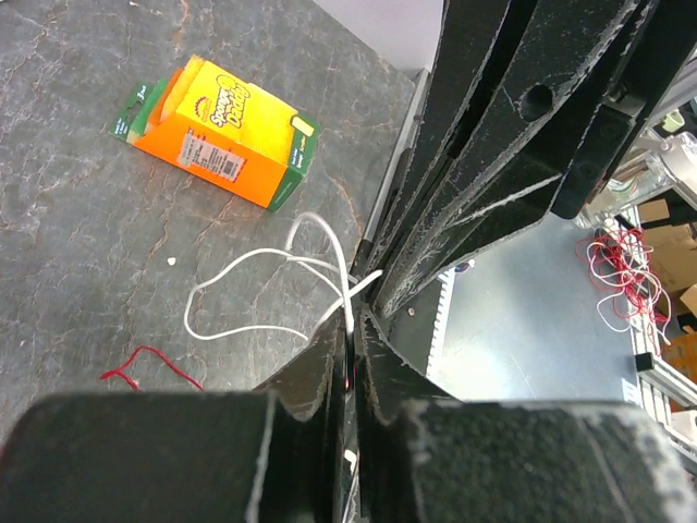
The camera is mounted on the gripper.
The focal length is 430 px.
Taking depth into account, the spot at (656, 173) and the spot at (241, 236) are six hundred twenty-eight millimetres apart.
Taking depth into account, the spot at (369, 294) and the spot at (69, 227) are two hundred seventy-nine millimetres apart.
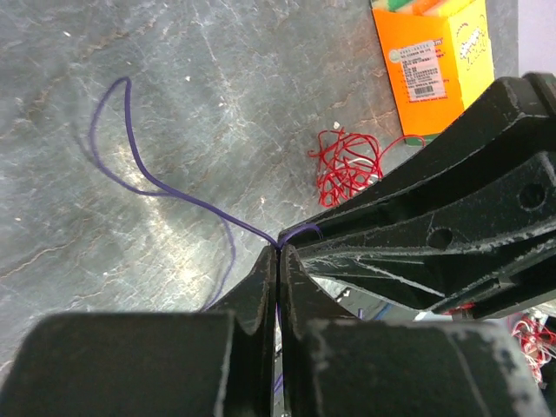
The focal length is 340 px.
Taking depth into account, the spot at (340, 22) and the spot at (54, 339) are three hundred seven millimetres apart.
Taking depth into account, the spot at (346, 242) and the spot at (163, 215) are one hundred fifteen millimetres apart.
